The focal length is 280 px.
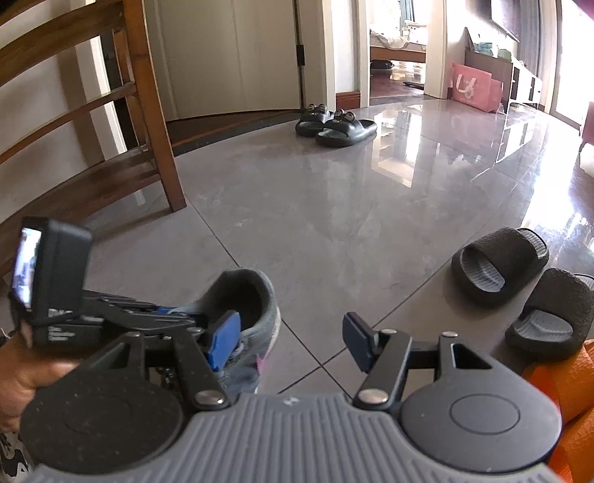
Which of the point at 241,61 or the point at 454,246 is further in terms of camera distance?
the point at 241,61

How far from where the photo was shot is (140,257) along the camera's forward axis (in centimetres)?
45.0

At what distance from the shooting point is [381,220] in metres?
0.487

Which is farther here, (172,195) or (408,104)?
(408,104)

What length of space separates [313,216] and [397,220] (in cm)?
15.4

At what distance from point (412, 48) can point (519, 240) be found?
3008mm

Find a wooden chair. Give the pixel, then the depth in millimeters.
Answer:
(149,112), 385 millimeters

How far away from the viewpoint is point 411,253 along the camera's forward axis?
16.65 inches

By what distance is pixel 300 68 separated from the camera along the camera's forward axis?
0.936m

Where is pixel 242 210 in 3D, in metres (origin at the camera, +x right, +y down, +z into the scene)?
(-0.104, -0.085, 0.532)

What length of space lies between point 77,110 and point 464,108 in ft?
5.610

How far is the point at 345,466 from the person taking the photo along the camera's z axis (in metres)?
0.037

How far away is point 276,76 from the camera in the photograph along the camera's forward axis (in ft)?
3.198

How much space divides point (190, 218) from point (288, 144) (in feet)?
1.292

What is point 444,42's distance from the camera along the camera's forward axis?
1120 mm

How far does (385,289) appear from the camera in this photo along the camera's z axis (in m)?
0.377

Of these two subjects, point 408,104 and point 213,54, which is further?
point 408,104

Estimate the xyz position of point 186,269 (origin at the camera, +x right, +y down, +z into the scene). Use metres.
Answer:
(-0.175, 0.025, 0.423)

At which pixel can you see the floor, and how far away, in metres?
[316,208], 0.523 metres
